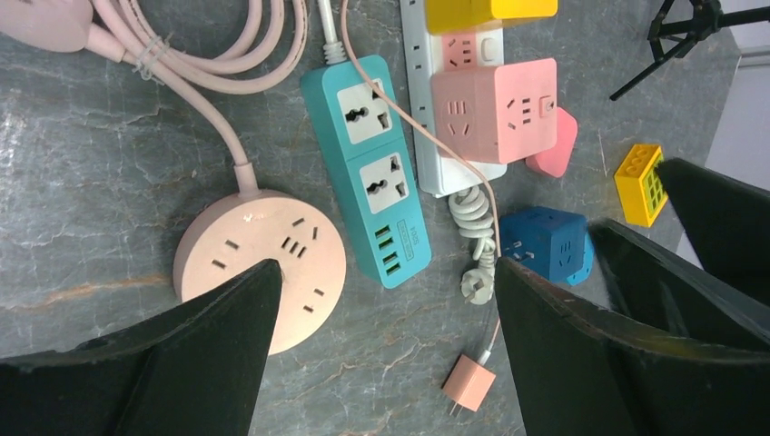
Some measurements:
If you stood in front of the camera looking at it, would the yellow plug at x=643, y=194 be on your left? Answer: yes
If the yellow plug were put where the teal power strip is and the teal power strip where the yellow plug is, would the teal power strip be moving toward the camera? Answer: no
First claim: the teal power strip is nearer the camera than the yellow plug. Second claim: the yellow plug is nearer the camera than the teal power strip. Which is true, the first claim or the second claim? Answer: the first claim
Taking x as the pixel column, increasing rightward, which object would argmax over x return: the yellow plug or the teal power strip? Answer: the yellow plug
